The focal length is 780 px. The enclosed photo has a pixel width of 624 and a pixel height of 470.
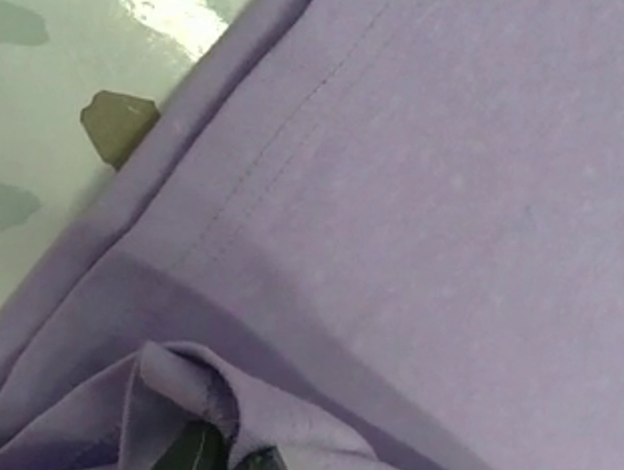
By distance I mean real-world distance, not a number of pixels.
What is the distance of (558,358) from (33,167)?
14.7cm

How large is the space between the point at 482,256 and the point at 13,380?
4.48 inches

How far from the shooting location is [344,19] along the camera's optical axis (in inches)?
6.32

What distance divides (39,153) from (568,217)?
128mm

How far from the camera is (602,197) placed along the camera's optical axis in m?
0.202

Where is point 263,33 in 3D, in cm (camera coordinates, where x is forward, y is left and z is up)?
(15.7, 1.0, 3.9)

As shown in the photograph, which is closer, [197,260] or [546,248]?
[197,260]

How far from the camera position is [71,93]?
14.8 centimetres

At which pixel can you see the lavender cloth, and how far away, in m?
(580, 181), 0.197 m

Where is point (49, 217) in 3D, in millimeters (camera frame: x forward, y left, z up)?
(155, 53, 3)

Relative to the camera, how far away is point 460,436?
21.6 centimetres

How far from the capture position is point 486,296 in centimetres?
20.1

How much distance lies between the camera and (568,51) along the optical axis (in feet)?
0.598

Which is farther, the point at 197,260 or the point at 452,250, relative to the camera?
the point at 452,250

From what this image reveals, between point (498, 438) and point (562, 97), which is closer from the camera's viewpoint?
point (562, 97)

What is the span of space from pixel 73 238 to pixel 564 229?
4.75 inches

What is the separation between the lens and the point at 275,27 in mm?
157

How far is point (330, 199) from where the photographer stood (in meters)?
0.175
